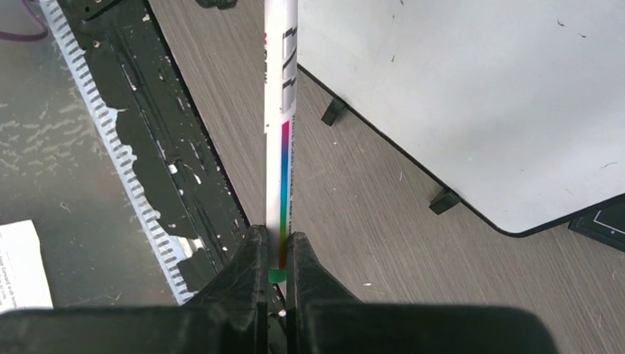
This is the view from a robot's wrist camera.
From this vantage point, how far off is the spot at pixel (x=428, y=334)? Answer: Looks like 0.034 metres.
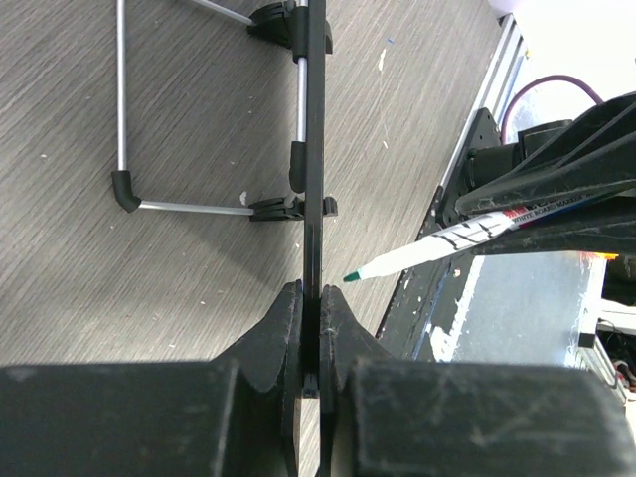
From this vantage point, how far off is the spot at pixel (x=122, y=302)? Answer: Looks like 0.261 metres.
